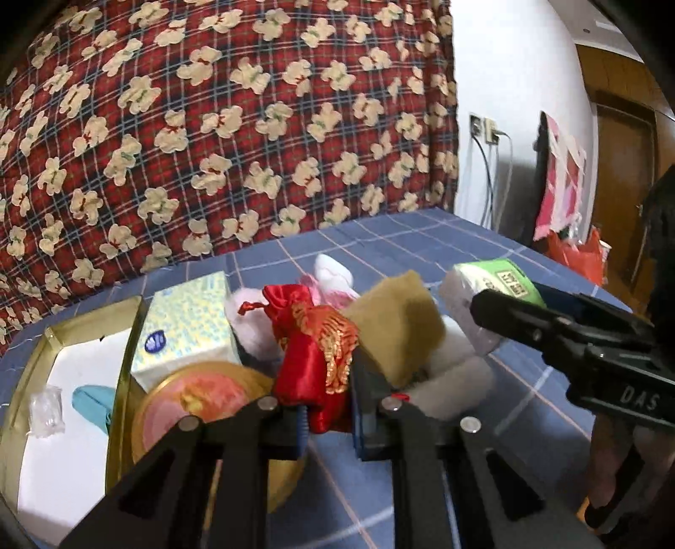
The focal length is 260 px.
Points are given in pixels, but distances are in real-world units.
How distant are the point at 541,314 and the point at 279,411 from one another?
109 mm

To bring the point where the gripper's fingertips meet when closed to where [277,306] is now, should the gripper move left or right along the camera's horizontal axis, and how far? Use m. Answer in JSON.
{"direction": "left", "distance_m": 0.032}

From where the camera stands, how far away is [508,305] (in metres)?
0.095

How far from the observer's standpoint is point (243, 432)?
6.3 centimetres

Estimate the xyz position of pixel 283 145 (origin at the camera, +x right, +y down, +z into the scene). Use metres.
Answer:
(-0.088, -0.267, 0.425)

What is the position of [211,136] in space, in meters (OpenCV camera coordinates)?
(-0.199, -0.256, 0.346)

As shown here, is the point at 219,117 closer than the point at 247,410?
No

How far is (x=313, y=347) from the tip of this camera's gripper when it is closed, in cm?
4.3

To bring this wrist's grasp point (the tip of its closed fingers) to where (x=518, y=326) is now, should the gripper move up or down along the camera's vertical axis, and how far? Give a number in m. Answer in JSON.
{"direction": "up", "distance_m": 0.019}

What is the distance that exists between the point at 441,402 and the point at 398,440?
10.1 cm

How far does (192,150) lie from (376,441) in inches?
18.10

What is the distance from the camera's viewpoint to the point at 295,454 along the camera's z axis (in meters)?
0.065

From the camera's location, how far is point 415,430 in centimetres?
6.4

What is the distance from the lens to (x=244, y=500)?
40mm

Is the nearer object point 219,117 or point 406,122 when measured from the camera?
point 219,117

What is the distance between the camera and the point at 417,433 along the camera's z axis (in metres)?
0.063

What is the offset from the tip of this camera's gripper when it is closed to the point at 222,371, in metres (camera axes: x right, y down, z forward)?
(-0.068, 0.018, 0.018)

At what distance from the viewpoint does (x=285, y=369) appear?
8.5 centimetres

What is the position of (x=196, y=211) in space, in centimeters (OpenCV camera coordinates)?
(-23.8, -13.8, 40.1)

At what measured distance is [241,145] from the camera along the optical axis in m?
0.382

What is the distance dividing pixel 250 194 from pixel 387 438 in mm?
467

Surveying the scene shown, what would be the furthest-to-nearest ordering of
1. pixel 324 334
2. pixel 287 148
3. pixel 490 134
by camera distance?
pixel 490 134, pixel 287 148, pixel 324 334

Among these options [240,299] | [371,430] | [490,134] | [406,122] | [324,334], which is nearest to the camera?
[371,430]

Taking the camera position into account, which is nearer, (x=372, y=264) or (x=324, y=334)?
(x=324, y=334)

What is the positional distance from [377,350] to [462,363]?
73 mm

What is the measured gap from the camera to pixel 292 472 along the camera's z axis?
10.7 centimetres

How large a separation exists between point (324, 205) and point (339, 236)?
86 millimetres
